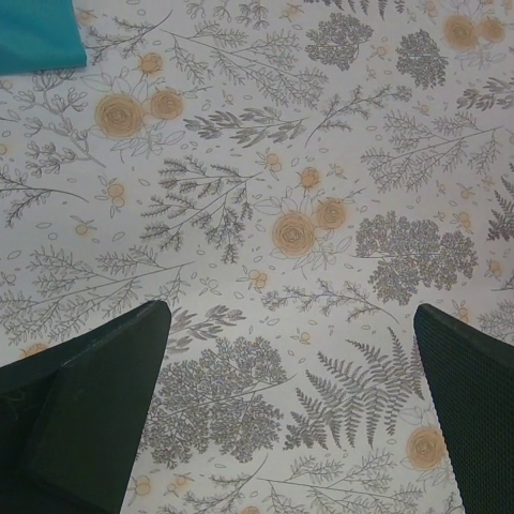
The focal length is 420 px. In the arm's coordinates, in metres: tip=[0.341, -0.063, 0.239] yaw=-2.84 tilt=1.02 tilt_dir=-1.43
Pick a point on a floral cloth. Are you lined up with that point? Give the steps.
Floral cloth: at (297, 171)
Where the gripper would land, going straight down: (228, 310)
Offset right in the image ≈ 0.061 m
Offset up in the image ≈ 0.128 m
Image right, in the arm's axes = (cos(yaw), sin(yaw)) = (cos(-2.84), sin(-2.84)) = (-0.955, -0.297)
Image up, in the arm's axes = (-sin(yaw), cos(yaw)) = (0.297, -0.955)
Move = offset right · image right + offset up · image up = 0.061 · (-0.955, -0.297) + 0.128 · (0.297, -0.955) = (-0.020, -0.140) m
Target = tip + move = (0.341, -0.063) + (-0.020, -0.140) = (0.321, -0.203) m
Distance to move = √((-0.020)² + (-0.140)²) = 0.141 m
Lined up (within 0.02 m)? 0.141 ≥ 0.02, so no
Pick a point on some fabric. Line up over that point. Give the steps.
Fabric: at (9, 36)
Where the gripper would land, going straight down: (228, 310)
Offset right in the image ≈ -0.177 m
Offset up in the image ≈ 0.211 m
Image right, in the arm's axes = (cos(yaw), sin(yaw)) = (cos(-2.84), sin(-2.84)) = (-0.955, -0.297)
Image up, in the arm's axes = (-sin(yaw), cos(yaw)) = (0.297, -0.955)
Move = offset right · image right + offset up · image up = -0.177 · (-0.955, -0.297) + 0.211 · (0.297, -0.955) = (0.232, -0.149) m
Target = tip + move = (0.341, -0.063) + (0.232, -0.149) = (0.573, -0.212) m
Distance to move = √(0.232² + (-0.149)²) = 0.276 m
Lined up before moving (within 0.02 m)? 0.276 ≥ 0.02, so no
